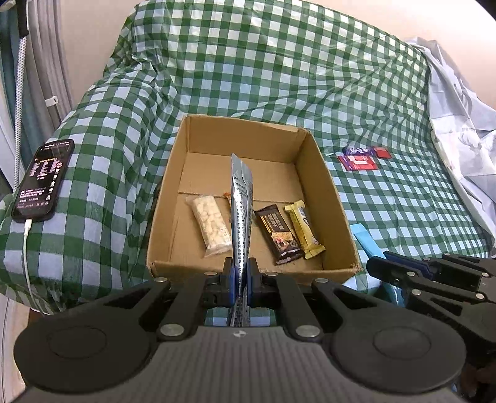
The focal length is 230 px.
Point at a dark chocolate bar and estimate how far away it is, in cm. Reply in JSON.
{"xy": [285, 246], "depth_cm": 38.1}
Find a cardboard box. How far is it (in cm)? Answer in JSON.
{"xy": [283, 157], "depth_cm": 54.2}
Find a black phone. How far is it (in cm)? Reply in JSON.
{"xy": [50, 165], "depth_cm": 25.4}
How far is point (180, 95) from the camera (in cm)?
63.4
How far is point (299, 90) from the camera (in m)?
0.636
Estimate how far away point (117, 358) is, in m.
0.042
